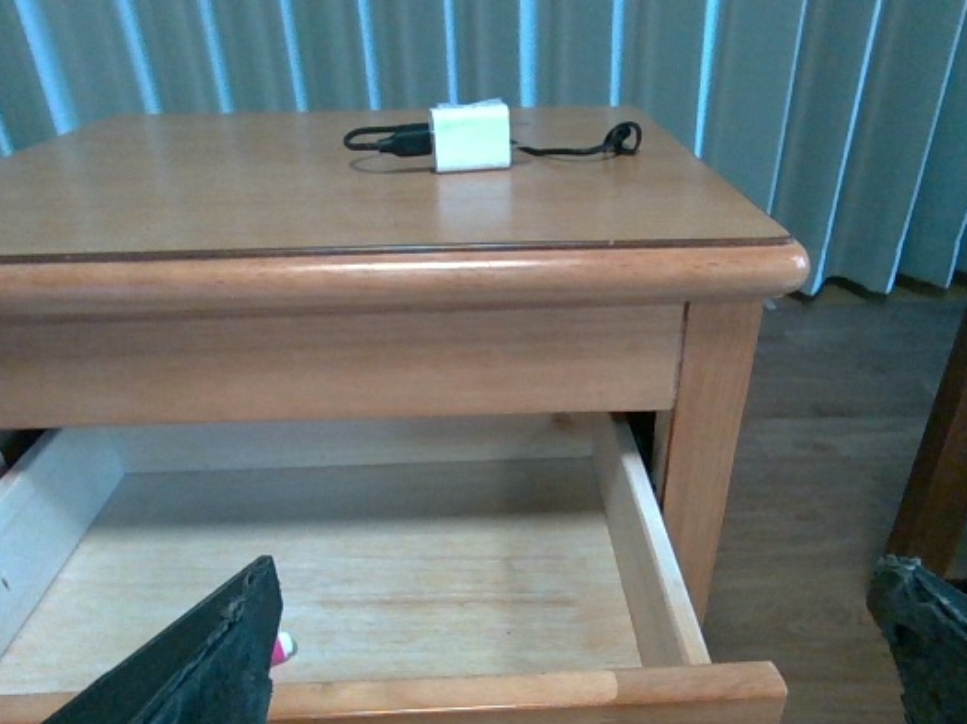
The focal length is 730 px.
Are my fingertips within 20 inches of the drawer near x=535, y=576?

yes

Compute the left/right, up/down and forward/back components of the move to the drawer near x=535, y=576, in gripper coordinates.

right by 0.3 inches, down by 8.9 inches, forward by 9.6 inches

